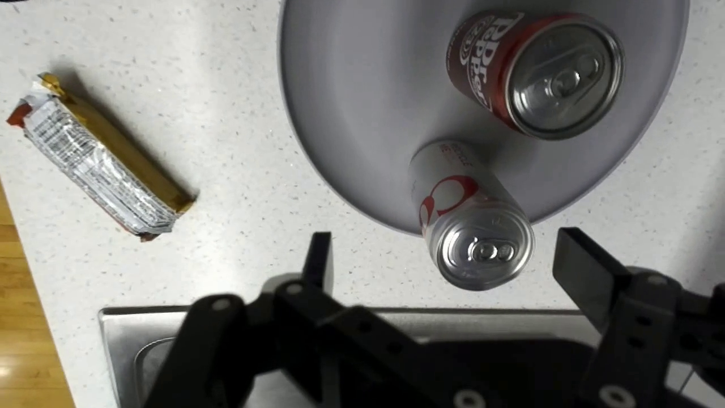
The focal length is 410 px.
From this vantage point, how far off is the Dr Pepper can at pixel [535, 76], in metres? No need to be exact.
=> approx. 0.18 metres
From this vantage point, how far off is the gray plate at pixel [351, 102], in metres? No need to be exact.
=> approx. 0.29 metres
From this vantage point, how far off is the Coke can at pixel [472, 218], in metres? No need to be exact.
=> approx. 0.21 metres
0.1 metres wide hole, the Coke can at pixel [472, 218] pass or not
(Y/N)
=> Y
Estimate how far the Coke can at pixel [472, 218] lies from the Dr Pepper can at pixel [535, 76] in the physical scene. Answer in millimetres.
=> approx. 74 millimetres
